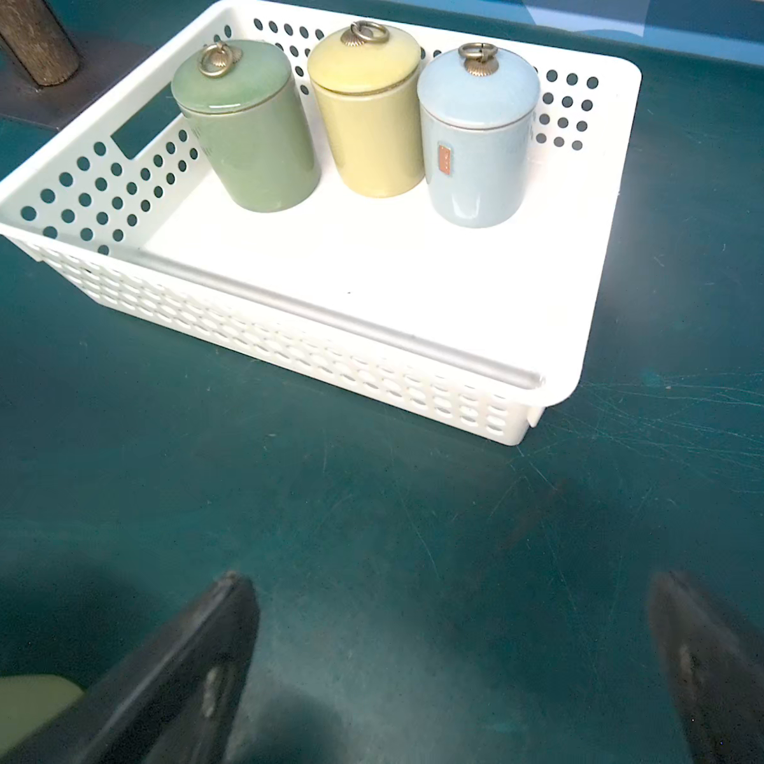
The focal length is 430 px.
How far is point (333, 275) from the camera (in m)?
0.322
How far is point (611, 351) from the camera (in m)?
0.288
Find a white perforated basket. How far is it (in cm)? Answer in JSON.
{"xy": [438, 316], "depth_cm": 30.4}
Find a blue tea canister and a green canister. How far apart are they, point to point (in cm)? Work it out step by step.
Blue tea canister: pixel (476, 83), depth ≈ 27.1 cm
Green canister: pixel (235, 91), depth ≈ 27.9 cm
Offset in the image plane ≈ 15.7 cm
Depth offset = 27.9 − 27.1 = 0.8 cm
Total distance = √(offset in the image plane² + depth offset²) = √(15.7² + 0.8²) = 15.7 cm
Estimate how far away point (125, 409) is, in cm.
27.2
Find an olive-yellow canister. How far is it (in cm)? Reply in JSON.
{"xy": [366, 59], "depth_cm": 28.7}
